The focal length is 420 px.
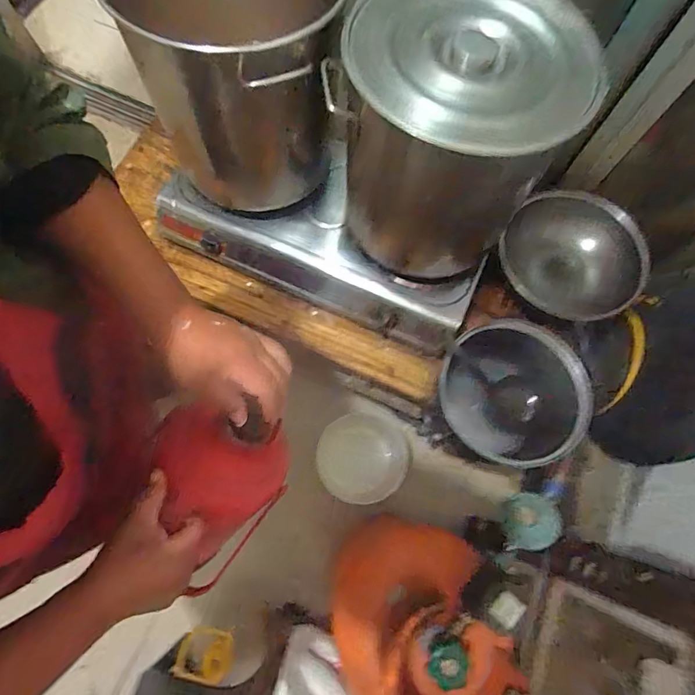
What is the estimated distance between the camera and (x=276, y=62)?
2.020ft

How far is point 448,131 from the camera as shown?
21.35 inches

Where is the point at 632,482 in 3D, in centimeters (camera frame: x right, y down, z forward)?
(72.5, 34.4, 107.8)

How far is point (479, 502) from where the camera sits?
3.804ft

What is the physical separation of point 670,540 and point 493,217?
2.933 ft

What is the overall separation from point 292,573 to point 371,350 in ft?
2.075

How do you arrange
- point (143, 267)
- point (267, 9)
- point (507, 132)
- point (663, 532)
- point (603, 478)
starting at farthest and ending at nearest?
1. point (603, 478)
2. point (663, 532)
3. point (267, 9)
4. point (507, 132)
5. point (143, 267)

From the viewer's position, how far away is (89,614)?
378 millimetres

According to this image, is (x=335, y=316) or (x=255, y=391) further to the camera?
(x=335, y=316)

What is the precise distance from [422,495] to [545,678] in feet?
1.968

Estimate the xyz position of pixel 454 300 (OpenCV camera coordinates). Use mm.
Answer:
(222, -97, 882)

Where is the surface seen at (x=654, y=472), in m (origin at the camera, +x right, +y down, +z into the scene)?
(0.764, 0.312, 1.054)

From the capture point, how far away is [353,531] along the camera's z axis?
1.112 m

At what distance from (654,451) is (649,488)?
0.308ft

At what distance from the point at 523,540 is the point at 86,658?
3.680 ft

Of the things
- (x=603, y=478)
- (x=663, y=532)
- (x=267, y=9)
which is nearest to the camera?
(x=267, y=9)

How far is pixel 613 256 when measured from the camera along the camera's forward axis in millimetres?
951

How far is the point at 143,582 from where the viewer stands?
0.412 m

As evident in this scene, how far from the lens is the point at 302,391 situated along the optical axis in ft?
4.202

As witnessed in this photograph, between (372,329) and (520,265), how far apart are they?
418 millimetres

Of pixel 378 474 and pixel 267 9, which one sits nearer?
pixel 267 9

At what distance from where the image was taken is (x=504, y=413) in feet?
3.028

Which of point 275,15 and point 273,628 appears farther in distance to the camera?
point 273,628
